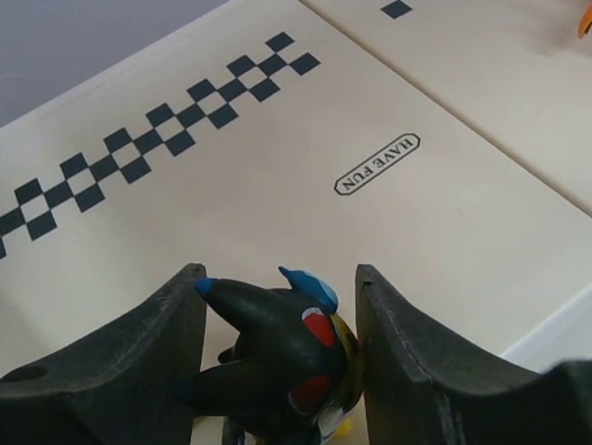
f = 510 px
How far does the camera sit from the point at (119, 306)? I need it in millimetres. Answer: It's roughly 197 millimetres from the lens.
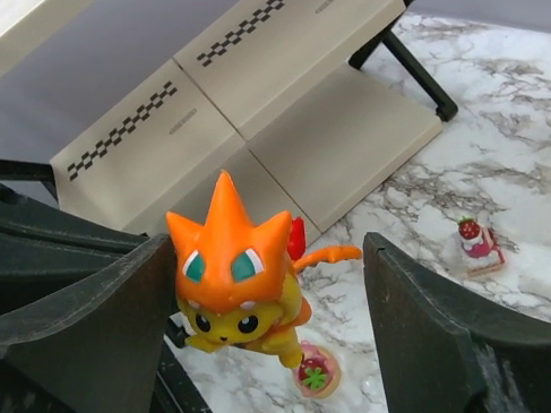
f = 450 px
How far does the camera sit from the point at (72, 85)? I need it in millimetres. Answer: It's roughly 706 millimetres from the lens.
